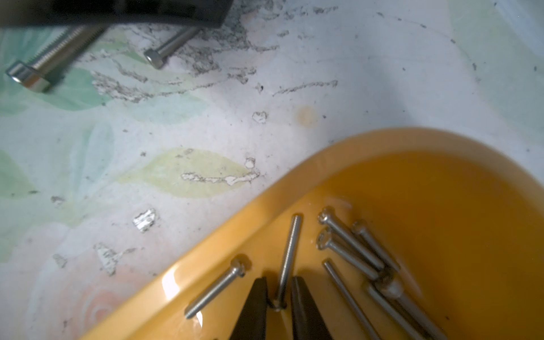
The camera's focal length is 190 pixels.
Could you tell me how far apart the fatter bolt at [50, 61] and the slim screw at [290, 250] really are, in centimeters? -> approx. 15 cm
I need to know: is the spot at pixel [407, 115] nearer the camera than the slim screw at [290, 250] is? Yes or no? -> no
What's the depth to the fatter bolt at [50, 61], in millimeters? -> approx. 97 mm
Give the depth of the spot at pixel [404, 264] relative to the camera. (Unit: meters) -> approx. 0.10 m
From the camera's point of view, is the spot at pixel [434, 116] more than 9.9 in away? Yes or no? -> no
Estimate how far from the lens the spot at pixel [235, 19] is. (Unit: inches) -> approx. 4 in
